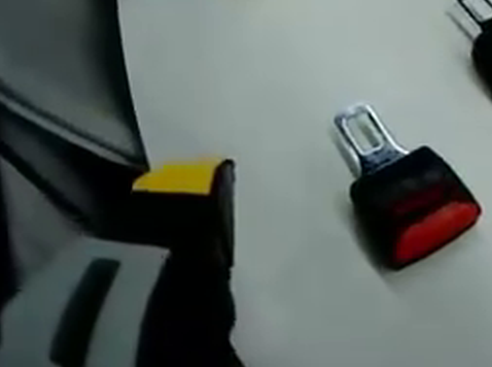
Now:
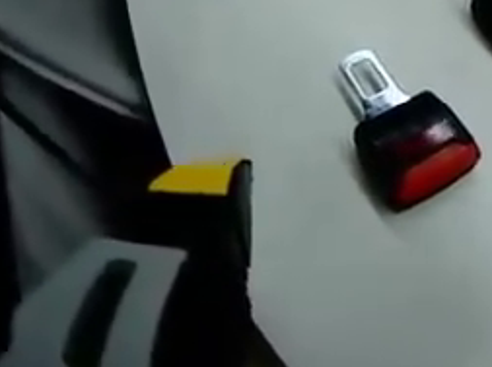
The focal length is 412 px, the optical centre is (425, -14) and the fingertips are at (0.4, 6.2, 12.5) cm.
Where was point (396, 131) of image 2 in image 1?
[394, 188]
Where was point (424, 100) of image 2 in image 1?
[423, 155]
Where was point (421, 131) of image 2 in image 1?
[419, 188]
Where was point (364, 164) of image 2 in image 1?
[362, 221]
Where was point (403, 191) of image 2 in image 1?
[402, 249]
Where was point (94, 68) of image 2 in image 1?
[90, 120]
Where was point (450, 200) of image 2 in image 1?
[452, 257]
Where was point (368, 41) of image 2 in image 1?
[365, 93]
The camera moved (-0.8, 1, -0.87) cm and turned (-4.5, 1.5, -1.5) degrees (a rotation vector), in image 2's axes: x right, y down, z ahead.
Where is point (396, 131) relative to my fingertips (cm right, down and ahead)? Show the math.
Match in image 1: (394, 188)
Lens distortion: too large to triangulate
Depth by eye: about 18.7 cm
Right of the camera: about -1.4 cm
Down from the camera: about 6.9 cm
Offset = (right, down, depth) - fingertips = (-1.4, 6.9, 18.7) - (0.4, 6.2, 12.5) = (-1.8, 0.7, 6.2) cm
Between the fingers? no
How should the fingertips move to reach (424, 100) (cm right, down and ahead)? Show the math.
Match in image 1: (423, 155)
Lens distortion: too large to triangulate
Depth by eye: about 20.2 cm
Right of the camera = (x - centre x) * depth / focal length = (424 - 425) * 20.2 / 412 = 0.0 cm
Down from the camera = (y - centre y) * depth / focal length = (100 - (-14)) * 20.2 / 412 = 5.6 cm
Offset = (right, down, depth) - fingertips = (0.0, 5.6, 20.2) - (0.4, 6.2, 12.5) = (-0.4, -0.6, 7.7) cm
Between the fingers? no
